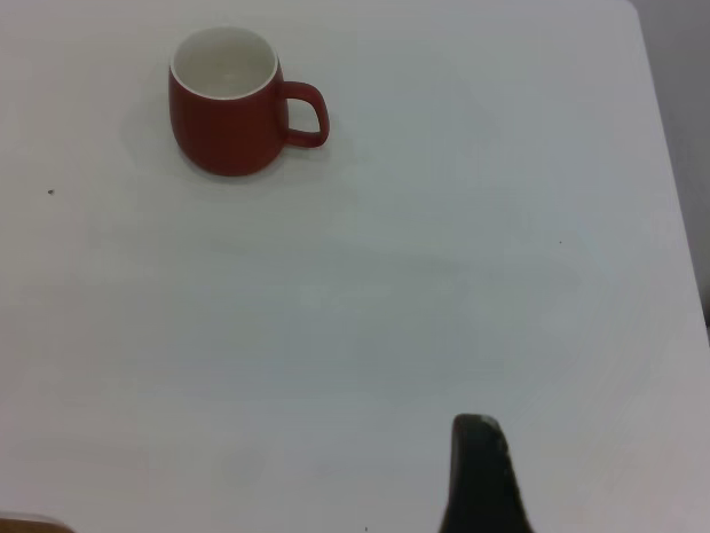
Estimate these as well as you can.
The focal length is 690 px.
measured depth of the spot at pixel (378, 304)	523 millimetres
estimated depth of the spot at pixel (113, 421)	464 millimetres
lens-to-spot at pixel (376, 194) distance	575 millimetres
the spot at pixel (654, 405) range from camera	496 millimetres
